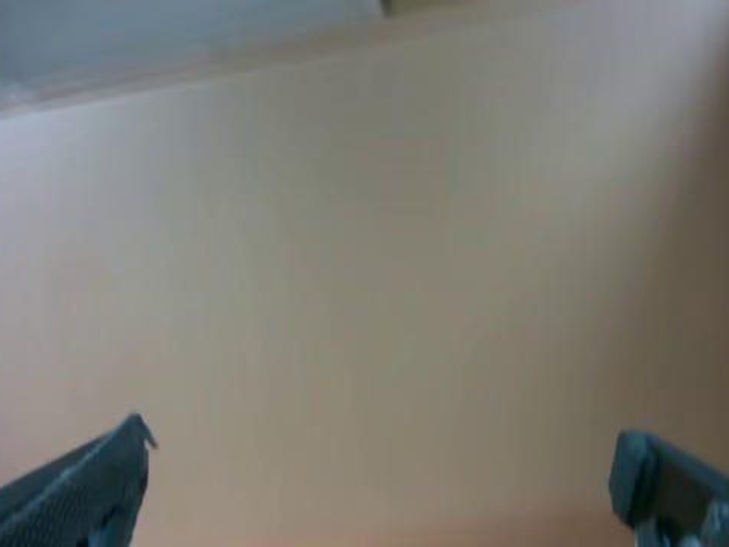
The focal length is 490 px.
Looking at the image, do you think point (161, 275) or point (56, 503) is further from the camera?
point (161, 275)

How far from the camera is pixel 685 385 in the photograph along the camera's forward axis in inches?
27.33

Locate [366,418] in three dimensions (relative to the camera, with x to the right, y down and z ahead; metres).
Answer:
(0.005, 0.224, 0.762)

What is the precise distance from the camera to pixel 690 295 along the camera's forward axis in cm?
67.9

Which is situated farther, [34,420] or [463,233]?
[34,420]

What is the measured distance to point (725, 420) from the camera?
2.265ft

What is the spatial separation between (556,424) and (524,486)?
11.0cm

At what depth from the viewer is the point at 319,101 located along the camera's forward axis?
28.26 inches

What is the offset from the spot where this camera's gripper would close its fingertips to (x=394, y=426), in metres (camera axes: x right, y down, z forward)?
(0.042, 0.200, 0.663)

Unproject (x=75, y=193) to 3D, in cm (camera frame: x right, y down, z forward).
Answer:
(-44.9, -12.4, 78.3)

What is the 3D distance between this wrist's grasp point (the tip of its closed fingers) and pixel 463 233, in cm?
64.0

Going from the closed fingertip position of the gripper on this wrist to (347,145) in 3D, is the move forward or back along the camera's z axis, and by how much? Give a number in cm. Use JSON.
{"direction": "forward", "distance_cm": 62.4}

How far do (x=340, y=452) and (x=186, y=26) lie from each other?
27.91 inches

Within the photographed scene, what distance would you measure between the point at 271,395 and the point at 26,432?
421mm

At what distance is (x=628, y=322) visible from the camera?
2.286ft

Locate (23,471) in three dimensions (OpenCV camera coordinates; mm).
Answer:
(-567, 330, 840)

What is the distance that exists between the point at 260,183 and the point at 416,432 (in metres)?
0.446

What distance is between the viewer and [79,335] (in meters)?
0.804

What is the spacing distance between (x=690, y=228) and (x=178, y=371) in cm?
79.4

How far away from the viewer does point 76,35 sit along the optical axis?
79.9 cm

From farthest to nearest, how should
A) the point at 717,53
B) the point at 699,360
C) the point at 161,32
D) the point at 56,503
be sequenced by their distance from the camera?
the point at 161,32 → the point at 699,360 → the point at 717,53 → the point at 56,503

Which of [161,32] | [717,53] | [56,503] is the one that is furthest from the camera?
[161,32]

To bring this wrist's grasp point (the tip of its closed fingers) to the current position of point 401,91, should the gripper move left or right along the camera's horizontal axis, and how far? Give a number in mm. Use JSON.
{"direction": "right", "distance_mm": 50}

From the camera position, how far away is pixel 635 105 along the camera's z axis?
2.155 ft

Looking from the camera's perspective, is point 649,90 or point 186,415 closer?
point 649,90

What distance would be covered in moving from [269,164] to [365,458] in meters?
0.472

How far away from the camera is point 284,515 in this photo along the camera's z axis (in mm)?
796
